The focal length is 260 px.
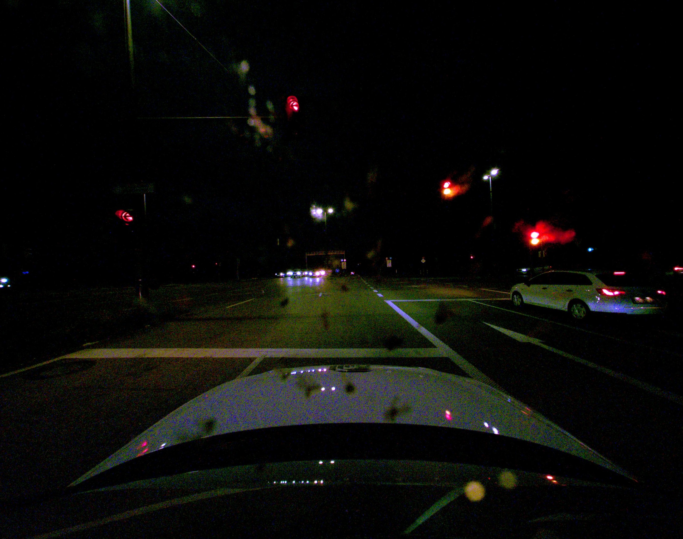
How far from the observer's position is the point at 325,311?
9145mm

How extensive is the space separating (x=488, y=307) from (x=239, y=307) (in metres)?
9.88

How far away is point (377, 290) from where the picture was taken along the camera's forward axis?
692 inches

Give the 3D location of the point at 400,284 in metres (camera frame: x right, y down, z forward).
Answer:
(5.01, 1.53, 23.73)

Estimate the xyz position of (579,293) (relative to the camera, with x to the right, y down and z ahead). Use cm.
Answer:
(637, 68, 699)

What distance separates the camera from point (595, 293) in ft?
21.6

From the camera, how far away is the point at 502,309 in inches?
355

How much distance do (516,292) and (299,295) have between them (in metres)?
10.8

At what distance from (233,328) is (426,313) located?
19.5ft

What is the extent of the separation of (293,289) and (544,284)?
1627 centimetres

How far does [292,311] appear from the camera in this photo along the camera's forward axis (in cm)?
931

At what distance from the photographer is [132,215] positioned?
7506 mm

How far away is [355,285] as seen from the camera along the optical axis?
2353cm

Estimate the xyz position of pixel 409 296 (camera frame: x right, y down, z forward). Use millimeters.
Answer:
(3376, 1510, 13666)

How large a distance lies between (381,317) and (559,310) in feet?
17.7

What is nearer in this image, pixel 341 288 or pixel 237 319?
pixel 237 319

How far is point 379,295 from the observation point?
14290 mm

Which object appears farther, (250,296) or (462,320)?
(250,296)

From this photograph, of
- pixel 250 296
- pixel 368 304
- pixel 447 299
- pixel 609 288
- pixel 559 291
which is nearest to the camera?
pixel 609 288

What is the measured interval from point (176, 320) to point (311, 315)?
4.21 meters

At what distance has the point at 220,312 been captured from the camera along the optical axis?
9383mm

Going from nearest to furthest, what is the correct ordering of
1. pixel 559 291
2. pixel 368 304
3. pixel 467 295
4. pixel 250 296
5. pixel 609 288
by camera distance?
pixel 609 288 → pixel 559 291 → pixel 368 304 → pixel 467 295 → pixel 250 296

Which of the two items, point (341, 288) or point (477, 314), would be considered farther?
point (341, 288)
